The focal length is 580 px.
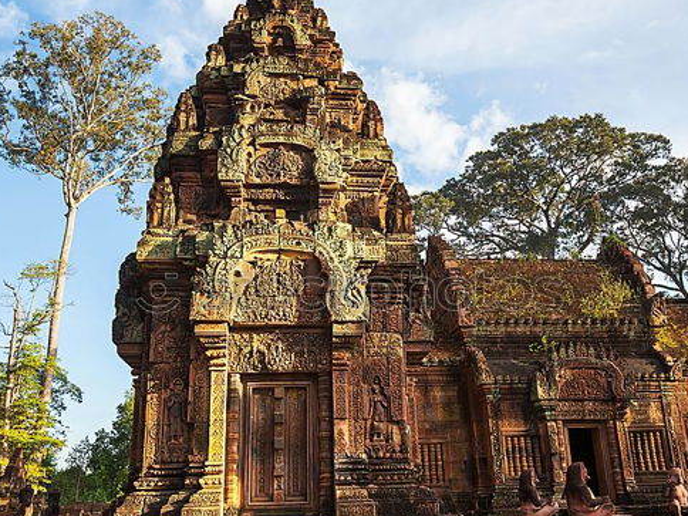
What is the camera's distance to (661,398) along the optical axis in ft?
47.1

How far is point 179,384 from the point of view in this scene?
8.18 metres

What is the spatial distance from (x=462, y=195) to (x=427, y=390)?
1998 cm

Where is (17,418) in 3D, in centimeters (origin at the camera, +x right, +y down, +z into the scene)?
(-997, 491, 1764)

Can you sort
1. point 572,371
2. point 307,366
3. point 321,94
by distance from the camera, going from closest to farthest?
point 307,366
point 321,94
point 572,371

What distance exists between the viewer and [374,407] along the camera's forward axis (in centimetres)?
802

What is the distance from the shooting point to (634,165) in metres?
30.6

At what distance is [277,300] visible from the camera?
8.32 metres

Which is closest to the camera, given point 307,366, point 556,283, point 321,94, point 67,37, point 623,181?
point 307,366

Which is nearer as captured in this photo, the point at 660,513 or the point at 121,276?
the point at 121,276

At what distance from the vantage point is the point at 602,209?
30.3 metres

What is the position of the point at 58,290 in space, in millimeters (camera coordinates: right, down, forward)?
(-9759, 1135, 20044)

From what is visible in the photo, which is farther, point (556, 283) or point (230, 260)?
point (556, 283)

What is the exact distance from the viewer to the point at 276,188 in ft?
31.1

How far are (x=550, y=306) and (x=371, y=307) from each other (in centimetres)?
984

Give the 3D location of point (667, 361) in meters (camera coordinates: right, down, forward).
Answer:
(8.31, 2.67, 14.76)

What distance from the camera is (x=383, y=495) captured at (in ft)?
24.1

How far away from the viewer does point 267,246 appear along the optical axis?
8470 mm

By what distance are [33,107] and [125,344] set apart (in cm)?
1776

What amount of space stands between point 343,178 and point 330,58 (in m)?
3.50

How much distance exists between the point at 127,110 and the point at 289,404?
1912 cm

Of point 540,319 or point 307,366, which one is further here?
point 540,319

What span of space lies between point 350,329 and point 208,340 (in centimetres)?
195
